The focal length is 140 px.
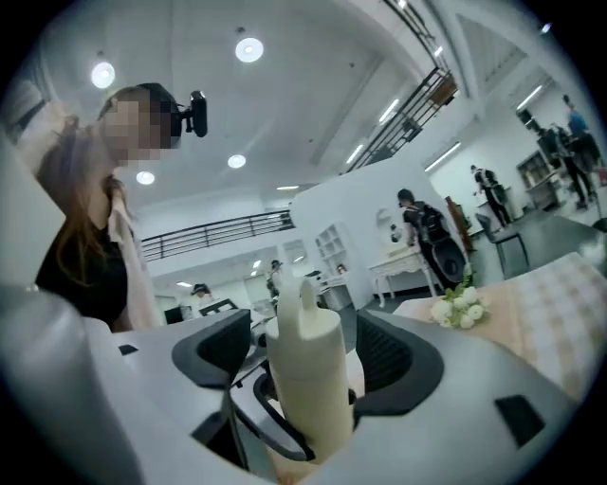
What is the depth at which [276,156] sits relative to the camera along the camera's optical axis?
17.561 feet

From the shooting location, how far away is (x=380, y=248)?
2.446 metres

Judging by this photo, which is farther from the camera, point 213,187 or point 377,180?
point 213,187

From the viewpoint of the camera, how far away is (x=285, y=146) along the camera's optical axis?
16.620ft

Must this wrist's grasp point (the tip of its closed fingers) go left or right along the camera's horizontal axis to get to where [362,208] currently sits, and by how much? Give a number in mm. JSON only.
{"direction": "right", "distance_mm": 1212}

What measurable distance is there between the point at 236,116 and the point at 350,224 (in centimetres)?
451.4

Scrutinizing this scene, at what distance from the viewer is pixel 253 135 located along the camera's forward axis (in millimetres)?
4109

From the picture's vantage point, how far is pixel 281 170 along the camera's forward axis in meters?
6.171

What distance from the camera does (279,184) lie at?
22.476 feet

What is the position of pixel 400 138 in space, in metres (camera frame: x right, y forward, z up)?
(2.637, 2.871, 2.693)

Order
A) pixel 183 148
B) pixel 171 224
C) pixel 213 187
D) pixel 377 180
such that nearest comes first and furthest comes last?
1. pixel 377 180
2. pixel 183 148
3. pixel 171 224
4. pixel 213 187

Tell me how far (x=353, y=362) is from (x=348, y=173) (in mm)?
3090

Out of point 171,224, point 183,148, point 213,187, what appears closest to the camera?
point 183,148

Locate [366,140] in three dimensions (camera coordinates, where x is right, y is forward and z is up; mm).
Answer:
(3133, 5719, 4784)

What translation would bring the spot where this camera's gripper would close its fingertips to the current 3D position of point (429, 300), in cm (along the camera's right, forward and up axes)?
(52.0, 32.9, -19.2)

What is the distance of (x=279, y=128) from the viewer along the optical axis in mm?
4253

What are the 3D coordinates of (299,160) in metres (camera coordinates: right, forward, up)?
(-0.099, 6.084, 3.658)

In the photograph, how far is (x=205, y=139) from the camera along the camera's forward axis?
3365 millimetres

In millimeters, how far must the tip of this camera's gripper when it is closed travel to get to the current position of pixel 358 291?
2962

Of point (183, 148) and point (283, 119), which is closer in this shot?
point (183, 148)

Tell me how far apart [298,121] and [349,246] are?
4735 millimetres

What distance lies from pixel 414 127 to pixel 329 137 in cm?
380.9

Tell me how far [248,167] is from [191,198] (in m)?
2.540

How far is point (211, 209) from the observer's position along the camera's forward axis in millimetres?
4700

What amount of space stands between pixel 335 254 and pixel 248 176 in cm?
479.9

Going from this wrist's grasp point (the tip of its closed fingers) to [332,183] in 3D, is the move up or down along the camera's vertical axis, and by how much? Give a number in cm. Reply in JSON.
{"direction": "up", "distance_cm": 139.8}

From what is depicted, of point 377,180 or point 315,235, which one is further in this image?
point 315,235
